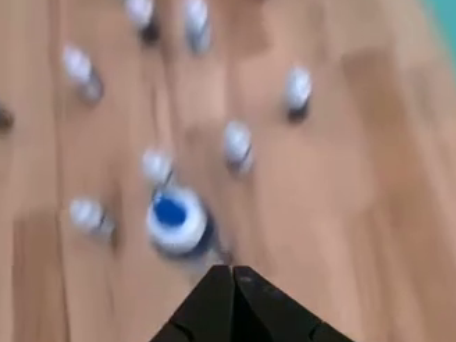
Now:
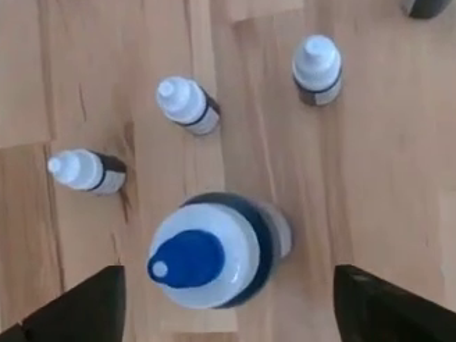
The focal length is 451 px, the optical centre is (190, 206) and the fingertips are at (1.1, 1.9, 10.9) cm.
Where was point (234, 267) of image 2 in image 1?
[191, 221]
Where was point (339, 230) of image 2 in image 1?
[261, 250]
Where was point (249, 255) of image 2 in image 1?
[200, 220]
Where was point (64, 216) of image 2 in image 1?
[69, 261]
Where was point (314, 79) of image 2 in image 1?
[236, 154]
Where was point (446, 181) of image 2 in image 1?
[320, 214]
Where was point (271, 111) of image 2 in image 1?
[211, 181]
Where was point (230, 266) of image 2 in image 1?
[189, 220]
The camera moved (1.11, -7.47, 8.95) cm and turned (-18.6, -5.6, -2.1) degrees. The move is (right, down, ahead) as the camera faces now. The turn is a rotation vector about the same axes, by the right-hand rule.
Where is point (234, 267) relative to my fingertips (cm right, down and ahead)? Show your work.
Match in image 1: (191, 221)
Lens distortion: small
With the camera's turn undone = (191, 221) rotated by (18.6, 5.6, 2.1) degrees = (239, 71)
Shift in y = 71 - 267 = -196 px
Pixels from centre = 71 - 206 = -135 px
Depth = (focal length * move down - pixels from centre * move ahead) / shift = (451 * (-7.47) - (-135) * 8.95) / (-196) = (-3368.97 - (-1208.25)) / (-196) = -2160.72 / (-196) = 11.0 cm
Right of the camera = (x - centre x) * depth / focal length = (234 - 190) * 11.0 / 451 = 1.1 cm
Down from the camera = (y - centre y) * depth / focal length = (267 - 206) * 11.0 / 451 = 1.5 cm
Offset = (right, down, depth) - fingertips = (1.1, 1.5, 11.0) - (1.1, 1.9, 10.9) = (0.0, -0.4, 0.1) cm
Is that point where the fingertips would close? yes
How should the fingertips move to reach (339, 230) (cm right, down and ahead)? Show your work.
Match in image 1: (261, 250)
Lens distortion: small
With the camera's turn undone = (261, 250) rotated by (18.6, 5.6, 2.1) degrees = (310, 105)
Shift in y = 105 - 230 = -125 px
Pixels from centre = 105 - 206 = -101 px
Depth = (focal length * move down - pixels from centre * move ahead) / shift = (451 * (-7.47) - (-101) * 8.95) / (-125) = (-3368.97 - (-903.95)) / (-125) = -2465.02 / (-125) = 19.7 cm
Right of the camera = (x - centre x) * depth / focal length = (339 - 190) * 19.7 / 451 = 6.5 cm
Down from the camera = (y - centre y) * depth / focal length = (230 - 206) * 19.7 / 451 = 1.0 cm
Offset = (right, down, depth) - fingertips = (6.5, 1.0, 19.7) - (1.1, 1.9, 10.9) = (5.4, -0.9, 8.8) cm
Is that point where the fingertips would close? no
